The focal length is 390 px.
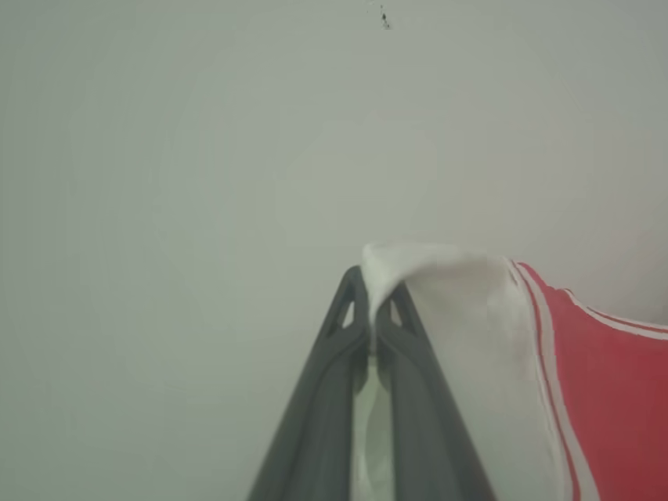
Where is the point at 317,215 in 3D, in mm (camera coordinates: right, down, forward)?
(-11, -24, 268)

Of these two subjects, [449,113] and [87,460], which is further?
[87,460]

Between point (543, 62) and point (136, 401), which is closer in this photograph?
point (543, 62)

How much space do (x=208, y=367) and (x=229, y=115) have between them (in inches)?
6.84

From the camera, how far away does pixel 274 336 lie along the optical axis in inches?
10.99

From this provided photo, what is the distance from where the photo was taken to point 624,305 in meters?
0.28

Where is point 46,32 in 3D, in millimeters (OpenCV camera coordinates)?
(-182, -139, 257)

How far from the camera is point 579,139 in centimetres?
26.3

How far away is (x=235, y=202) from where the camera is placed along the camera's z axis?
0.872 feet

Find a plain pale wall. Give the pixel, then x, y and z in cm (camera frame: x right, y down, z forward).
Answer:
[198, 137], at (-8.7, -7.4, 26.0)

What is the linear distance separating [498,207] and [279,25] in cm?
19.5

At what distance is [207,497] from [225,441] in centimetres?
5.0

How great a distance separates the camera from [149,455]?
0.29 m

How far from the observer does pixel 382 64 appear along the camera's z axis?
0.26 meters

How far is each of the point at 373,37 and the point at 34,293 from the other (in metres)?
0.28

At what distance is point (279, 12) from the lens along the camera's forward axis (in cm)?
25.6

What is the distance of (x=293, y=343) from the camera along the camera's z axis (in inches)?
11.03
